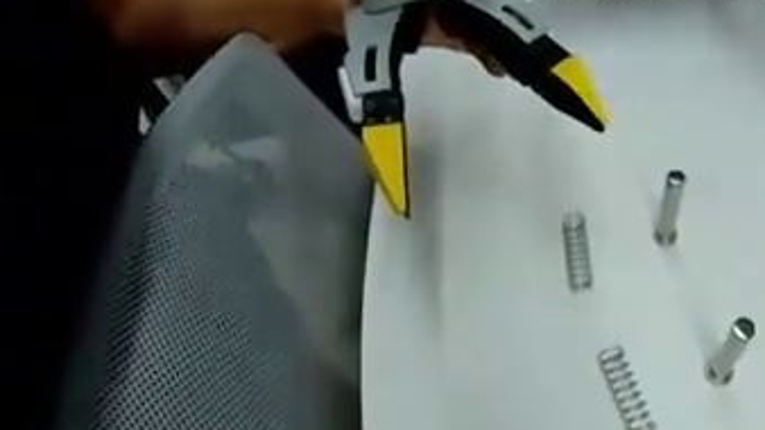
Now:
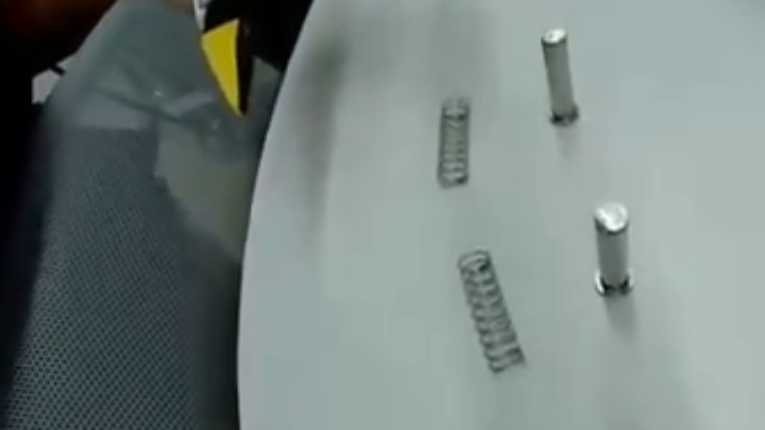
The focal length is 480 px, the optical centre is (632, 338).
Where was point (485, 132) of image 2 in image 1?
[602, 244]
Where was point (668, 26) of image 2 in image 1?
[734, 157]
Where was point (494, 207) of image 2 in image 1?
[618, 309]
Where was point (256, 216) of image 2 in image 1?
[376, 295]
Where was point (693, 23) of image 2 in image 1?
[752, 155]
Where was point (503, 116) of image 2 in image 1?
[613, 232]
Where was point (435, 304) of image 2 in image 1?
[576, 387]
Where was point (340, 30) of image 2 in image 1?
[433, 127]
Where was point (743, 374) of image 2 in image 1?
out of view
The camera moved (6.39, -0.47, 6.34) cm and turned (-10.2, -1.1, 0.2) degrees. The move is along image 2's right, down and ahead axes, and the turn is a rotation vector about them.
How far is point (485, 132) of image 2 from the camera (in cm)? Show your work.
Match in image 1: (602, 244)
Lens distortion: too large to triangulate
Depth by eye ≈ 23.3 cm
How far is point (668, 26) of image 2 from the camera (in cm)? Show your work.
Match in image 1: (734, 157)
Lens distortion: too large to triangulate
Depth by eye ≈ 26.1 cm
